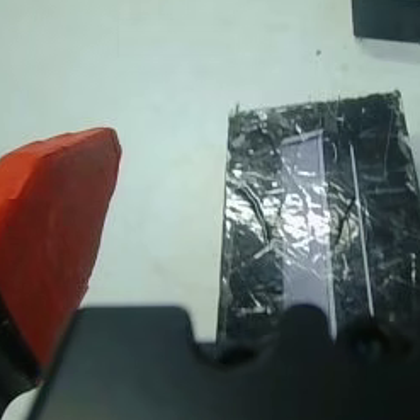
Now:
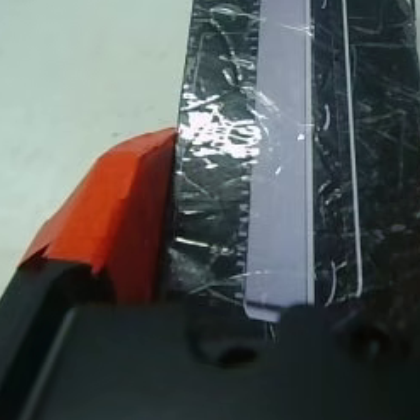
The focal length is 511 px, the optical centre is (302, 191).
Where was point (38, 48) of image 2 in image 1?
out of view
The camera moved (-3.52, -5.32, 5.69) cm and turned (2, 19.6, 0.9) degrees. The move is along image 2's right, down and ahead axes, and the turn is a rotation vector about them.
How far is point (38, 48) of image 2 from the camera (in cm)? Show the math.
Match in image 1: out of view, so can't triangulate
Estimated depth ≈ 17.0 cm
